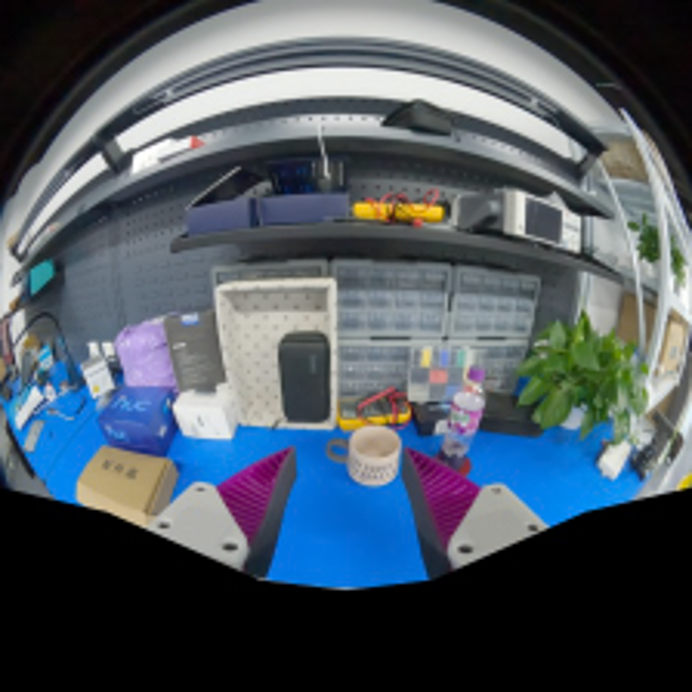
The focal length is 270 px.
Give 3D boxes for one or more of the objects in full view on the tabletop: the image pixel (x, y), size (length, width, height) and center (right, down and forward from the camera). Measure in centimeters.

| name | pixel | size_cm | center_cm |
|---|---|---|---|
| beige ceramic mug | [375, 452] | [13.9, 9.6, 8.8] | [3.6, 21.7, 48.6] |

